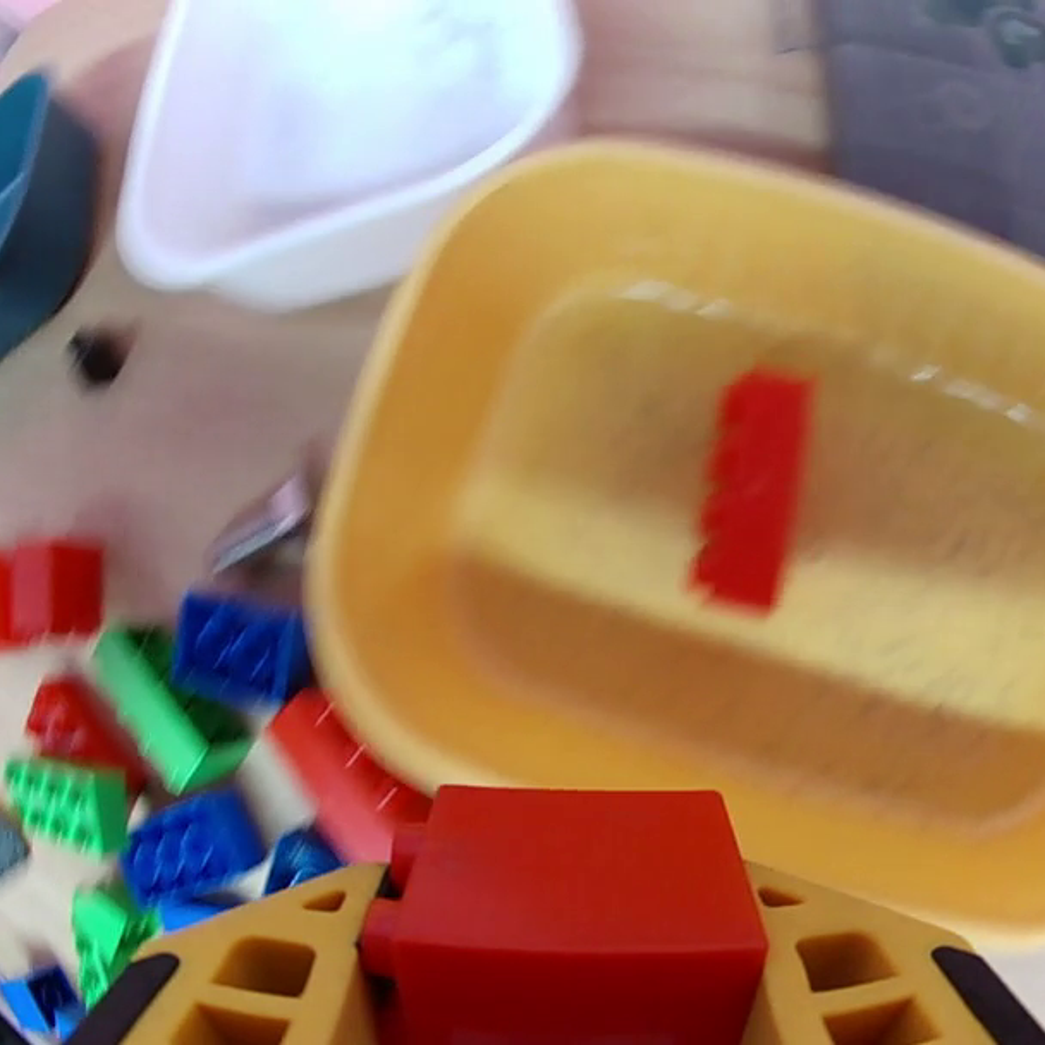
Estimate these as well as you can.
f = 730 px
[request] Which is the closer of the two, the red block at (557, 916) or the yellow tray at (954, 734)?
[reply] The red block is the nearer one.
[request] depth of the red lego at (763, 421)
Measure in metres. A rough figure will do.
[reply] Roughly 0.18 m from the viewpoint.
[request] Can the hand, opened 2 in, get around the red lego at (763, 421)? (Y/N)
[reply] Y
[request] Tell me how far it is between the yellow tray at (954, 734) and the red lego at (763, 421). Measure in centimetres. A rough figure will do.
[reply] About 11 cm.
